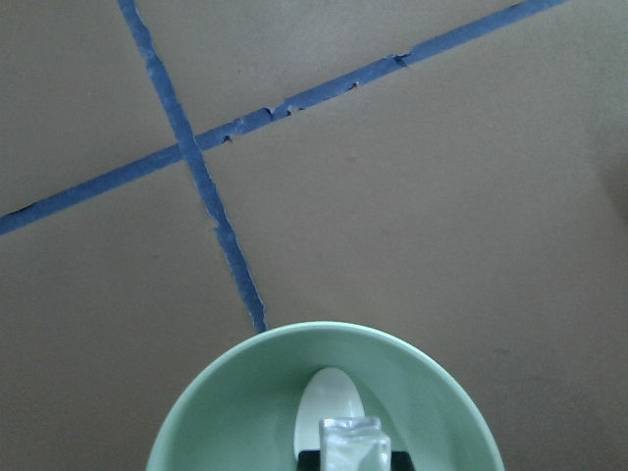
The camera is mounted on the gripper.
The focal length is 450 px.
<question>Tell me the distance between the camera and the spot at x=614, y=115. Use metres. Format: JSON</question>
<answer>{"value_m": 0.250}</answer>
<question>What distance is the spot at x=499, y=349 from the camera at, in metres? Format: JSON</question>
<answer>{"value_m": 0.230}</answer>
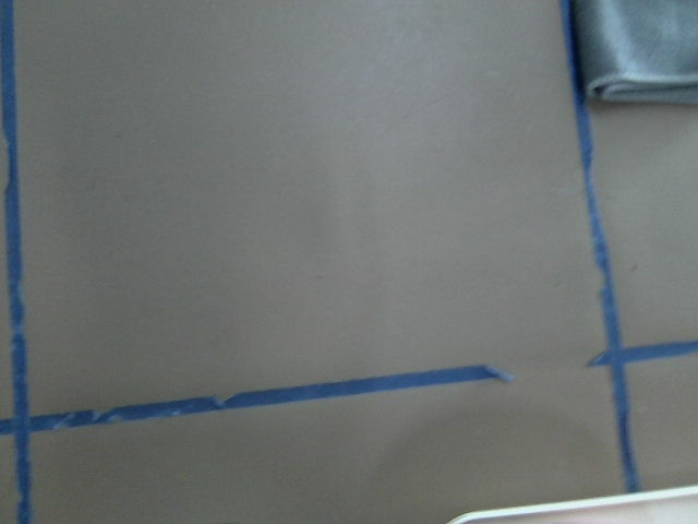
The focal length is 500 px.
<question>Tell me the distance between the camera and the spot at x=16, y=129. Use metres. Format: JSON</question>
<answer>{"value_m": 0.351}</answer>
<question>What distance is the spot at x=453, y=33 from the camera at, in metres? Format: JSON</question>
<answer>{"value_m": 0.368}</answer>
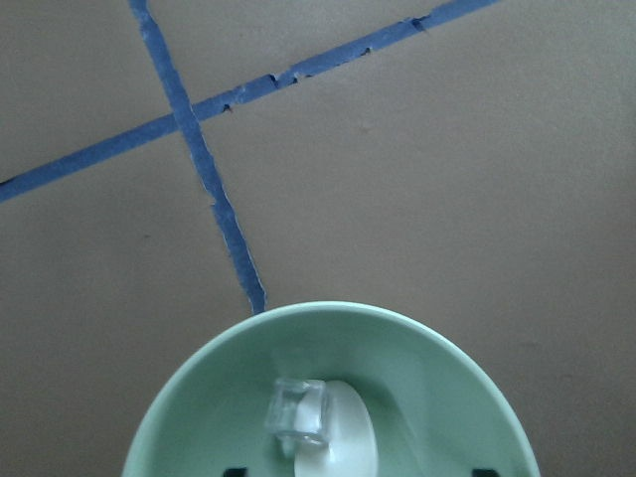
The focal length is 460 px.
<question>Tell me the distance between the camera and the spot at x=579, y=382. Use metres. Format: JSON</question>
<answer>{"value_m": 0.203}</answer>
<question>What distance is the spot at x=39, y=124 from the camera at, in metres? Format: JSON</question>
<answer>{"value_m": 0.230}</answer>
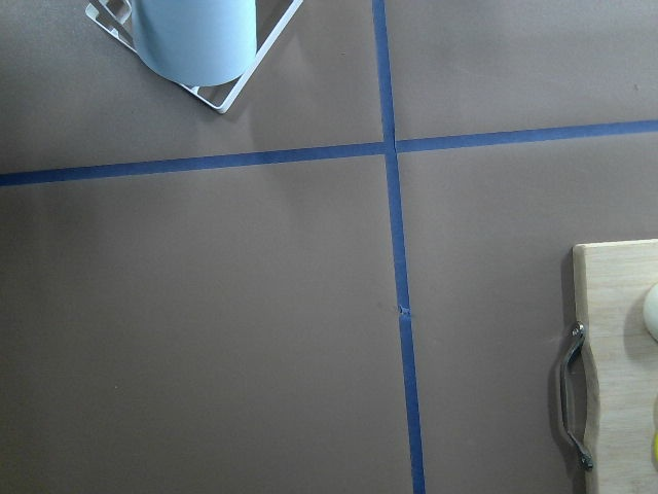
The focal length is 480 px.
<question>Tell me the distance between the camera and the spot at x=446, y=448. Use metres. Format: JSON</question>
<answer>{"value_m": 0.389}</answer>
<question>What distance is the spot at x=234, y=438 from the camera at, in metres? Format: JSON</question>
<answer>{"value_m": 0.387}</answer>
